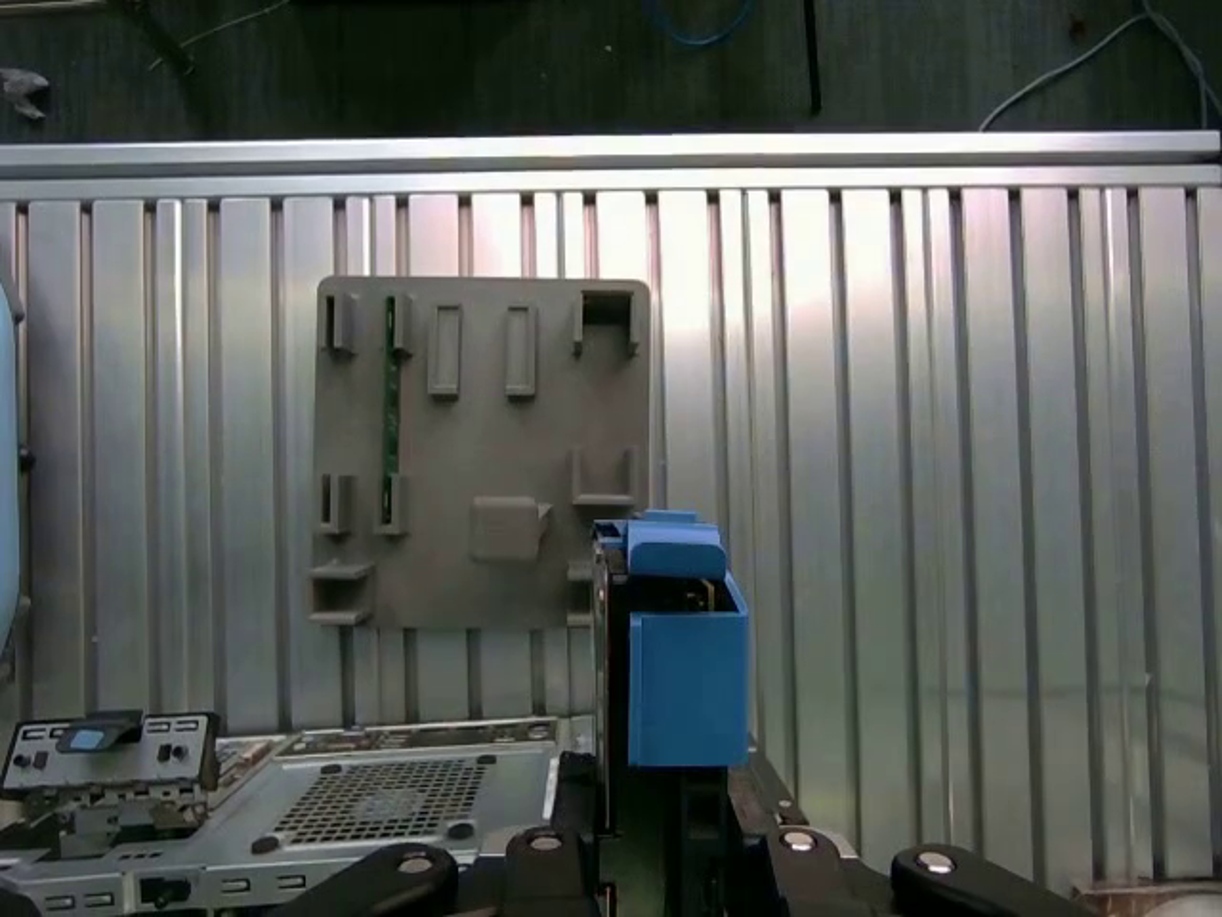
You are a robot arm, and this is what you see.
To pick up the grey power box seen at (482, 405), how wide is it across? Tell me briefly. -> Somewhere near 205mm.
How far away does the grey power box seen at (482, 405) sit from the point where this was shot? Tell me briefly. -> Approximately 465mm.
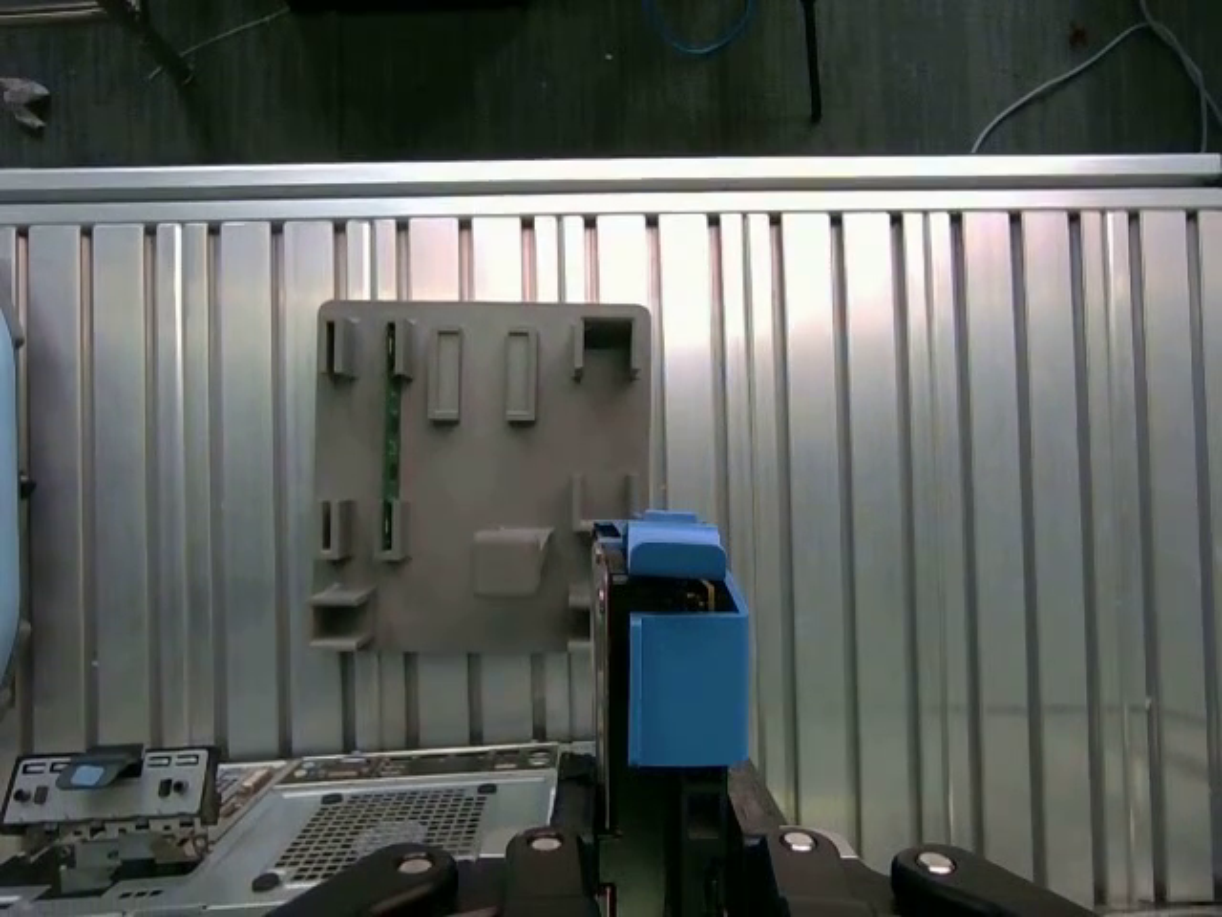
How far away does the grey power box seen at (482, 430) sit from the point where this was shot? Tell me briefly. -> Approximately 464mm.
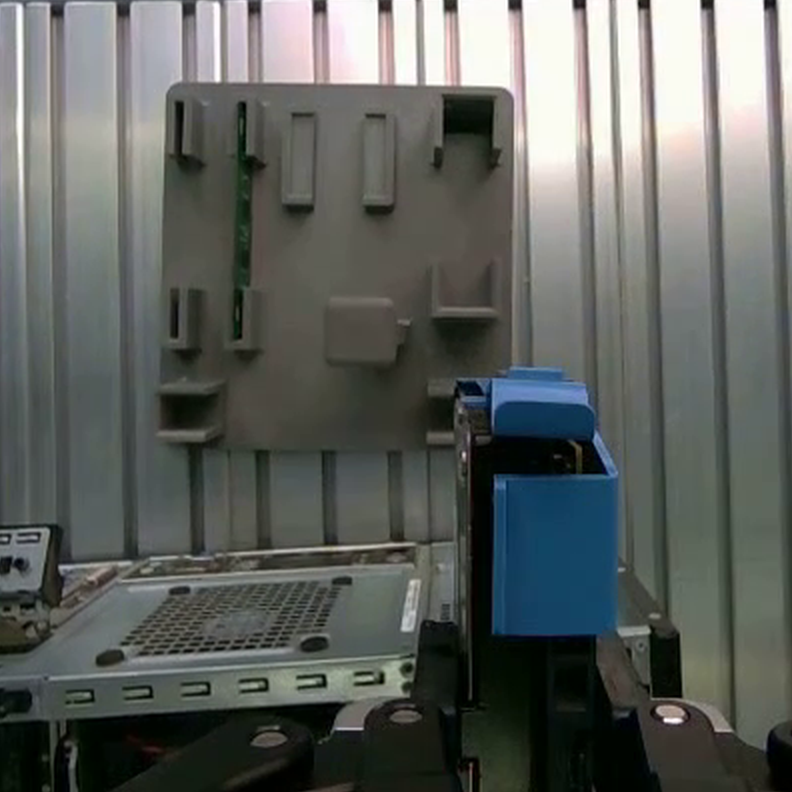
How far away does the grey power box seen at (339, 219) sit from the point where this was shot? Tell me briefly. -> Approximately 465mm.
